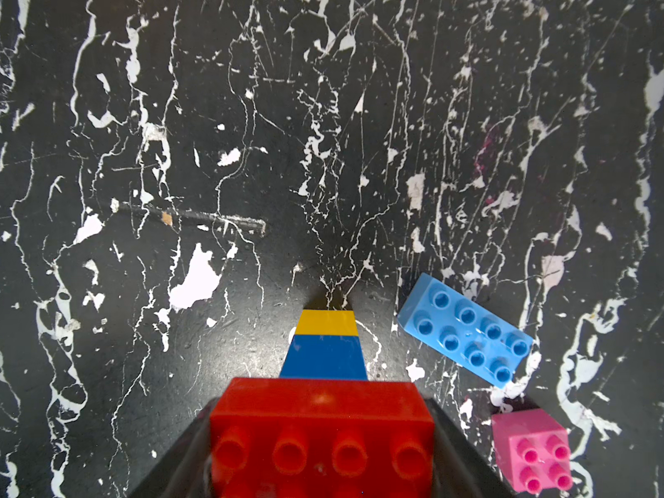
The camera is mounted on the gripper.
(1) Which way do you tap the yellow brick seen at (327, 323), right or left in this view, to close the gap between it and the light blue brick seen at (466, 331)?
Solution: right
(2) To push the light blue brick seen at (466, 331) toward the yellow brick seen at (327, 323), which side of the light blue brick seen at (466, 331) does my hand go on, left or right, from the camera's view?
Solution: right
